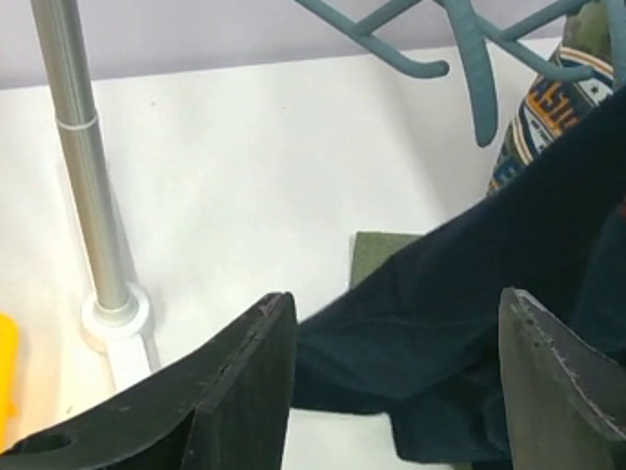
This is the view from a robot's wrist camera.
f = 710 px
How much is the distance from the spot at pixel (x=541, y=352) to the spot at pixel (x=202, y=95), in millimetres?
746 millimetres.

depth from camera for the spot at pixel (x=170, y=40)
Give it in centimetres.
81 centimetres.

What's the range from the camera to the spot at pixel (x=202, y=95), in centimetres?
81 centimetres.

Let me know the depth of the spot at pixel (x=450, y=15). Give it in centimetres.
26 centimetres.

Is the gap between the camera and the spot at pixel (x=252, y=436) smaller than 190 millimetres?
Yes.

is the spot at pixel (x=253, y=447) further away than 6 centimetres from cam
Yes.

